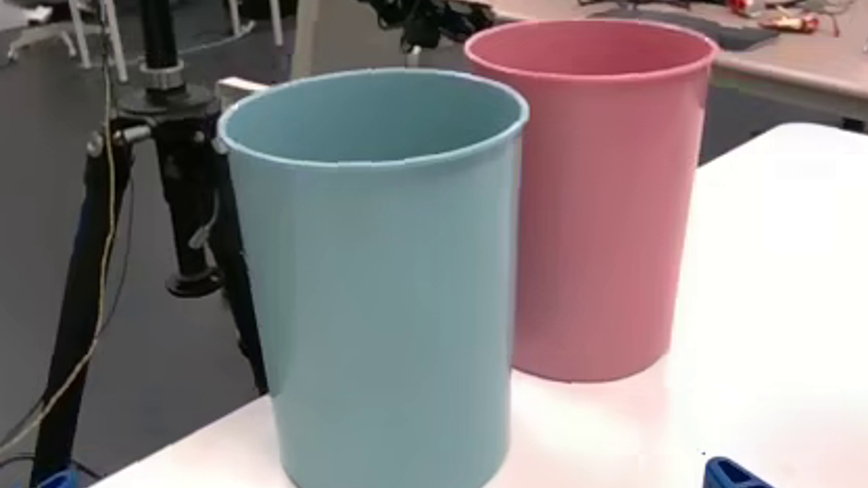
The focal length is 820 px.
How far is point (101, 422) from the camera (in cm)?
198.5
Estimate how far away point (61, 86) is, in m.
4.74
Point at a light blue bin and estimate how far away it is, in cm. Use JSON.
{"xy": [382, 247], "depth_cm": 38.6}
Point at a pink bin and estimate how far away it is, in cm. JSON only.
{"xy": [612, 144], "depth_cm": 49.1}
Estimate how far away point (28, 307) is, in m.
2.47
